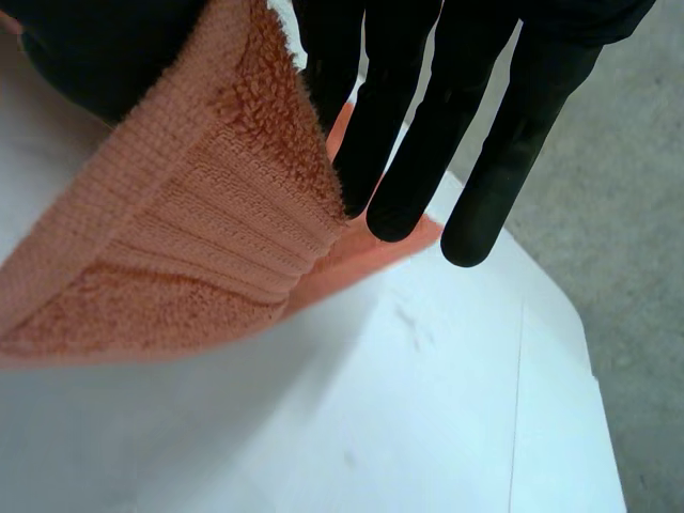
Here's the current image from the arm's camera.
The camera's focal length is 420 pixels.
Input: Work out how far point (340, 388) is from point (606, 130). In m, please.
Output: 0.516 m
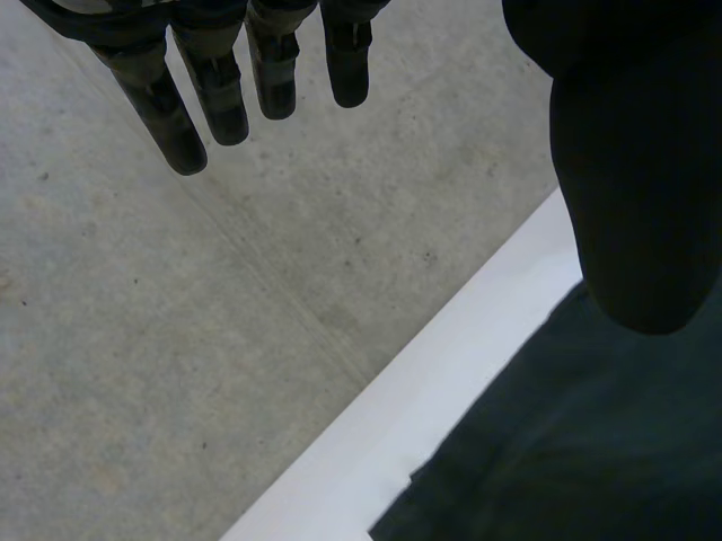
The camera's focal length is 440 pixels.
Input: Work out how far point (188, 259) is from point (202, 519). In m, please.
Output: 0.332 m
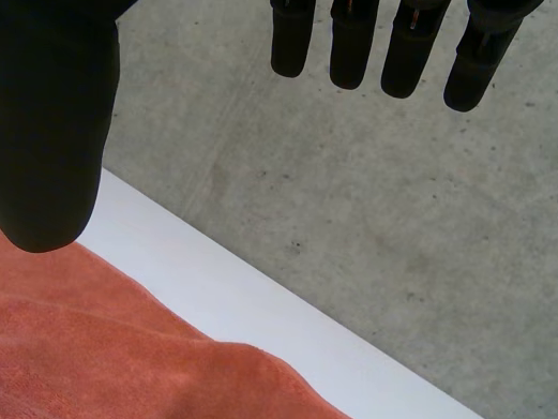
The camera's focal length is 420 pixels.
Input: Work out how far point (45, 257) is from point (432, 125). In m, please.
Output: 0.557 m
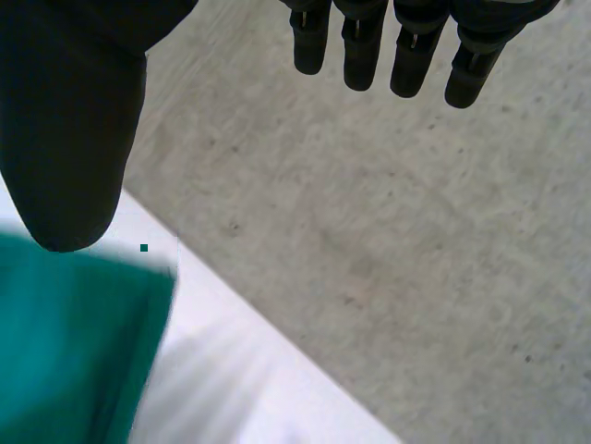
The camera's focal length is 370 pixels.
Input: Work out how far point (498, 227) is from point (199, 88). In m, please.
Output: 0.481 m
